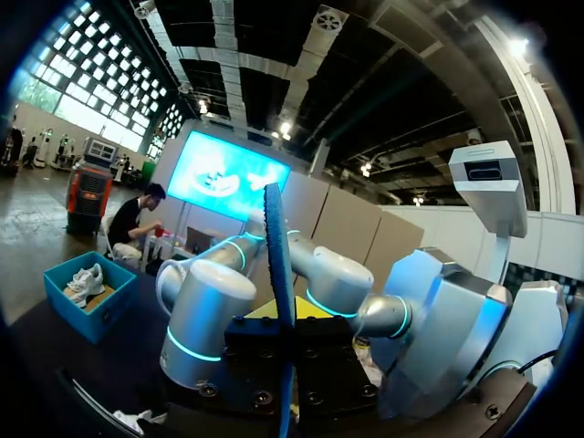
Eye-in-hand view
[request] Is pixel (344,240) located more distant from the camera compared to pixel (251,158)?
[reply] yes
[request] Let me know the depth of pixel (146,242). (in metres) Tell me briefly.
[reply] The depth at pixel (146,242) is 1.64 meters.
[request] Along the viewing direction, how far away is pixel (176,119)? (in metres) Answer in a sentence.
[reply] The estimated depth of pixel (176,119) from the camera is 6.38 meters.
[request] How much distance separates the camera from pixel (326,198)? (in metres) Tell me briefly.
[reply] Pixel (326,198) sits 2.19 meters from the camera.
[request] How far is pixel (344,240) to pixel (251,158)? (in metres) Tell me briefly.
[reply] The Euclidean distance from pixel (344,240) to pixel (251,158) measures 1.43 meters.
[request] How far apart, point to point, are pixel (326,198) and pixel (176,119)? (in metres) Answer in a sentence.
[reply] Taking depth into account, pixel (326,198) and pixel (176,119) are 8.00 meters apart.
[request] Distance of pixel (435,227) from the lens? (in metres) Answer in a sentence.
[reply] Seen from the camera, pixel (435,227) lies at a depth of 2.28 meters.
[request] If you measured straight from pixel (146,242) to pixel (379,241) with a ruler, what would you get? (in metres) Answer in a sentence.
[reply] The vector from pixel (146,242) to pixel (379,241) has a length of 2.79 meters.
